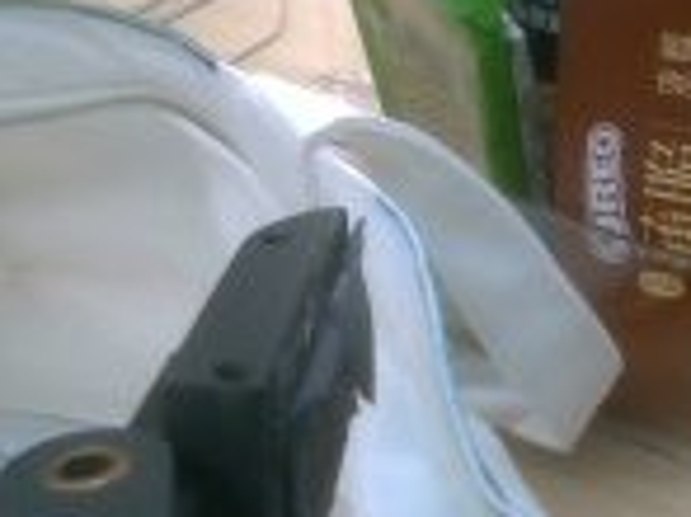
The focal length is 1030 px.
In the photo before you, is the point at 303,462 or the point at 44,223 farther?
the point at 44,223

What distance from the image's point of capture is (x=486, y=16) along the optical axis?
240 mm

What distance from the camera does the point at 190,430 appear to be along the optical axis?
72 mm

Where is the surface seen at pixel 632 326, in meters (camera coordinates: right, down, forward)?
(0.079, 0.019, 0.274)

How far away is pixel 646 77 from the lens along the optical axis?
0.229m

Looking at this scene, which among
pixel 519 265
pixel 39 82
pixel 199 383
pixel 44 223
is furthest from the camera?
pixel 44 223

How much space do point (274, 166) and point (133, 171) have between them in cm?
10.3

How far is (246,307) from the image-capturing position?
8.3 cm

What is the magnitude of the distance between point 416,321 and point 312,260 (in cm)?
6.7

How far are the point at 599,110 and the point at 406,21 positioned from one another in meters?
0.074

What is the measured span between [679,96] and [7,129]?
0.553 feet

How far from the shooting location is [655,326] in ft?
0.886

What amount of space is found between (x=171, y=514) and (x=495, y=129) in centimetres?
21.5

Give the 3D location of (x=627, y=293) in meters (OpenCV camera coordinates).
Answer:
(0.076, 0.009, 0.267)

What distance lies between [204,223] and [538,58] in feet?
0.351

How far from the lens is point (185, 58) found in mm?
207

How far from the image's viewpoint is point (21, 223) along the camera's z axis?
0.340 metres

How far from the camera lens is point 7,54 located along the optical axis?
24.1cm

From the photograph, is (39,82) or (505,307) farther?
(39,82)

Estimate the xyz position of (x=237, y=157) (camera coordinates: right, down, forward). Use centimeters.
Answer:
(-2.3, -2.2, 22.9)

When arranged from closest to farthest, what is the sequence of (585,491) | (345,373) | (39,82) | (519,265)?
(345,373), (519,265), (39,82), (585,491)

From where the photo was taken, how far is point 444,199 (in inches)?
7.45

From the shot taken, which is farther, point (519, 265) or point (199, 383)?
point (519, 265)
